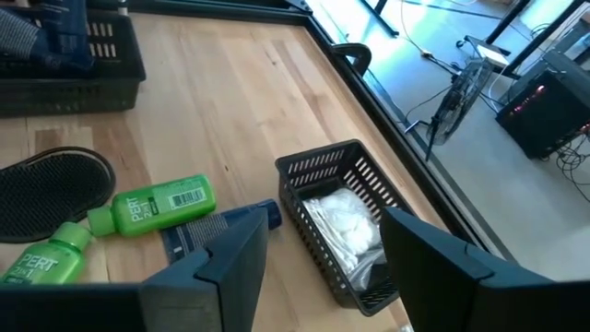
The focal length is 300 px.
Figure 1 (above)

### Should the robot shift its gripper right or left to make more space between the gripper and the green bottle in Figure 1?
right

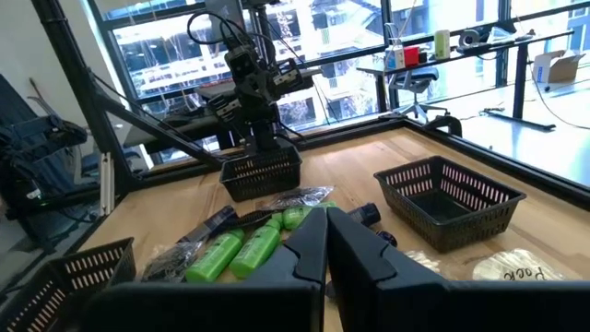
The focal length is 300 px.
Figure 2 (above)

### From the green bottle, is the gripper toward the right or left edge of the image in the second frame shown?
right

